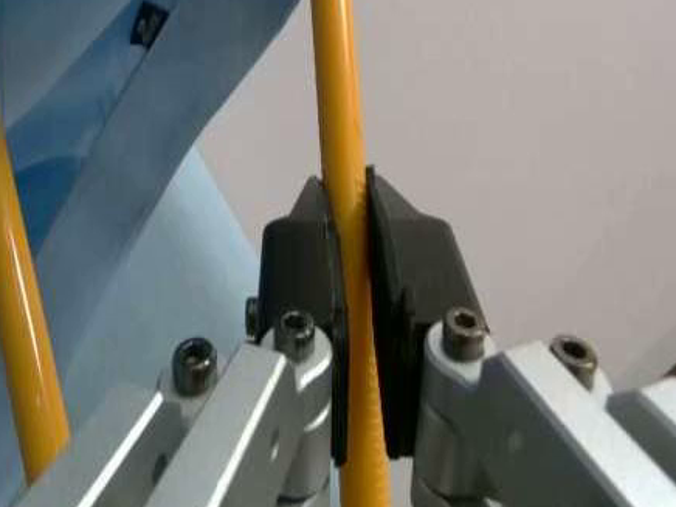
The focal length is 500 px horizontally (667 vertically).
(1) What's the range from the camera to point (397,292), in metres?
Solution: Roughly 0.100 m from the viewpoint.
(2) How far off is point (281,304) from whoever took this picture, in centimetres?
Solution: Depth: 9.6 cm.
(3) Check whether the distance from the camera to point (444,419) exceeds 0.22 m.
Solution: Nope.
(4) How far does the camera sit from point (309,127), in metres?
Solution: Looks like 0.587 m.
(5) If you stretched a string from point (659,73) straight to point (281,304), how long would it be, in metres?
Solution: Just about 0.699 m.
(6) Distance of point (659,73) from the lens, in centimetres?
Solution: Estimated at 63.8 cm.
